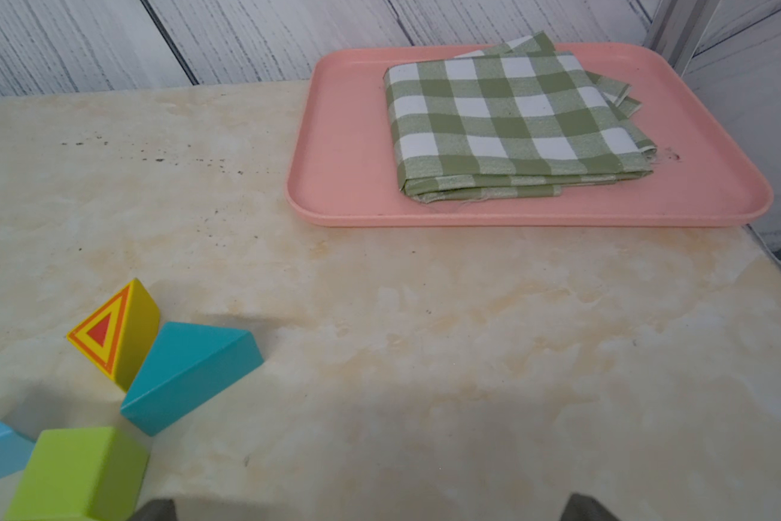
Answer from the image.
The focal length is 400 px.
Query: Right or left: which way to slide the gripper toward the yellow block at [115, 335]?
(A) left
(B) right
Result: A
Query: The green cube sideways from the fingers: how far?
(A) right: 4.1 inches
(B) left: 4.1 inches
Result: B
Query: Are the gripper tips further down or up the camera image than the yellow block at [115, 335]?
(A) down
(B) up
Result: A
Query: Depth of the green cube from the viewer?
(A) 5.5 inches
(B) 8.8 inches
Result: A
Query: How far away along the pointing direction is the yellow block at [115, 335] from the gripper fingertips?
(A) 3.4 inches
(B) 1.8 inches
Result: A
